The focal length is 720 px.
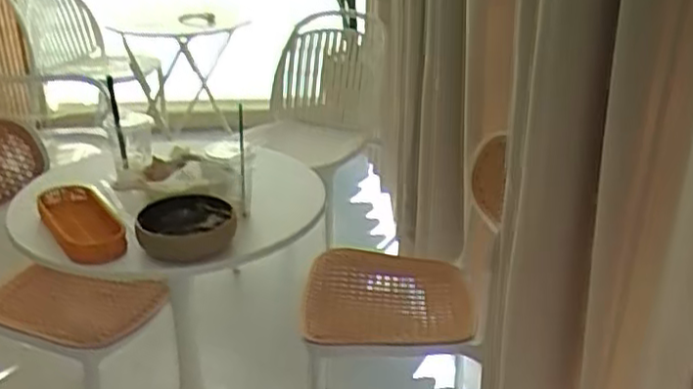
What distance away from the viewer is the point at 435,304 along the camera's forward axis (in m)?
1.53

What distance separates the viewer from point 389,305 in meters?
1.57

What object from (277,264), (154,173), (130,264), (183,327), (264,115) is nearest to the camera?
(130,264)

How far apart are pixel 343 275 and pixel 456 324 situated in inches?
10.44

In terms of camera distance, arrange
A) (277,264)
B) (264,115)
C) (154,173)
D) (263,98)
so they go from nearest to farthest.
(154,173) → (277,264) → (264,115) → (263,98)

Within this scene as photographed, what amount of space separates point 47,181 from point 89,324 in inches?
10.76

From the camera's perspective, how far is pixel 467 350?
136.6 centimetres

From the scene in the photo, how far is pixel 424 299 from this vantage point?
5.057 ft

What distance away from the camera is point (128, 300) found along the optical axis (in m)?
1.24

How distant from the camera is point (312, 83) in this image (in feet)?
7.51

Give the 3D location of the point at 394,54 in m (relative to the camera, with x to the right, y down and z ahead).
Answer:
(0.116, -0.337, 1.731)

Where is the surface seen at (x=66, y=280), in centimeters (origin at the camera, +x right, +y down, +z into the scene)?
(-51.2, 15.8, 131.9)

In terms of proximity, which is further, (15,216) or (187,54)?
(187,54)

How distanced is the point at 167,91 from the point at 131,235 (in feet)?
4.40

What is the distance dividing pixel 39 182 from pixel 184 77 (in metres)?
1.14

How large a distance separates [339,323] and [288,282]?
0.492 ft

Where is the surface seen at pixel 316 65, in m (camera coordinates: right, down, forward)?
(-0.091, -0.392, 2.199)

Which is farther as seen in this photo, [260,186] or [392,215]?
[392,215]

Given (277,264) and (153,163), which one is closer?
(153,163)

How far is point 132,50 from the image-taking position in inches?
86.63

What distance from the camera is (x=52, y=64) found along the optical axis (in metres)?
2.30

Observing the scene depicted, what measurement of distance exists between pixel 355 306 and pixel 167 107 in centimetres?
114.5

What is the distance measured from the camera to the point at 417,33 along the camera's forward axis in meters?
1.46
